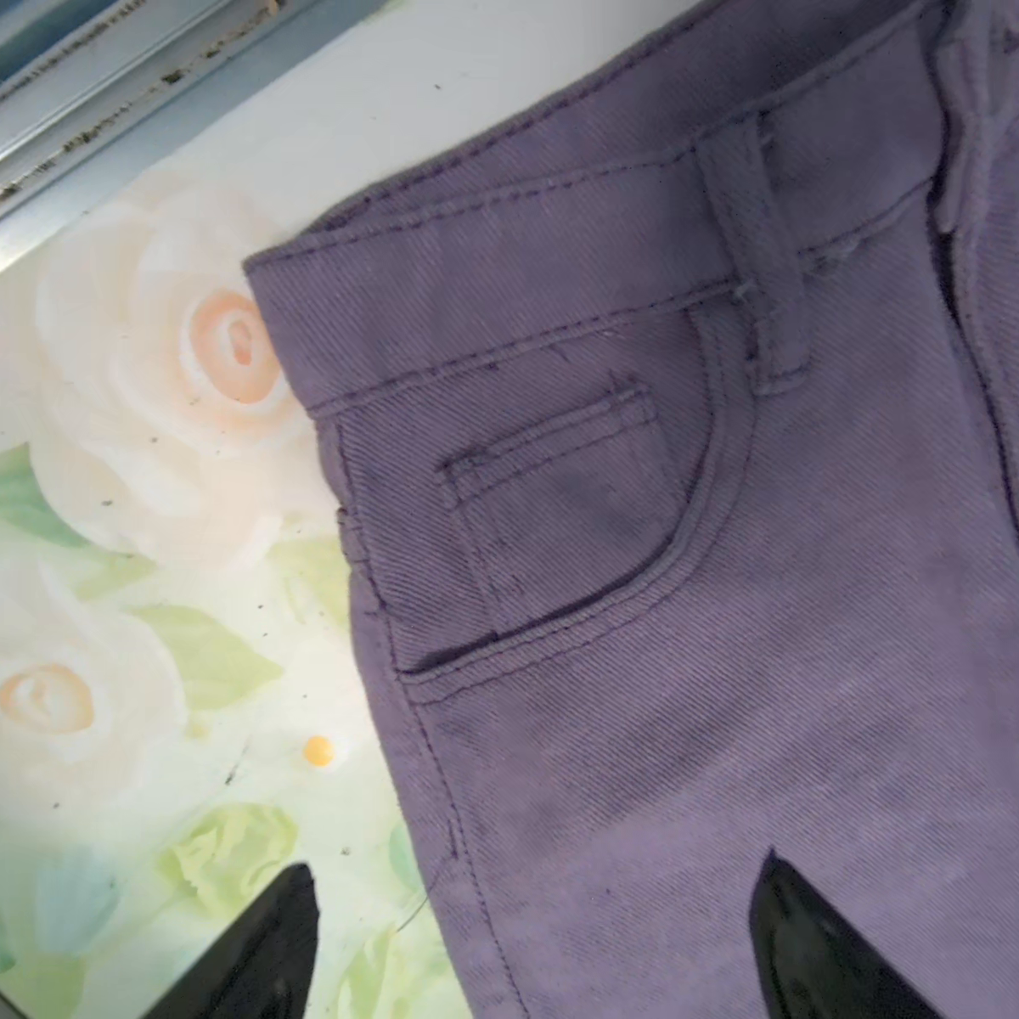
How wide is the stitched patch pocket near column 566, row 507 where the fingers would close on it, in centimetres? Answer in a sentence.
A grasp on the stitched patch pocket near column 566, row 507 requires a jaw opening of about 5.7 centimetres.
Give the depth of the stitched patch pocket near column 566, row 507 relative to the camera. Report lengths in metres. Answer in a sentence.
The stitched patch pocket near column 566, row 507 has a depth from the camera of 0.151 metres.
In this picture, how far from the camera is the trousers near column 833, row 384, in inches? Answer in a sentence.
The trousers near column 833, row 384 is at a depth of 6.0 inches.
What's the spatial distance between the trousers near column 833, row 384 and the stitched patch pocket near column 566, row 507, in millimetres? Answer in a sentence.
The stitched patch pocket near column 566, row 507 lies at a distance from the trousers near column 833, row 384 of about 79 millimetres.
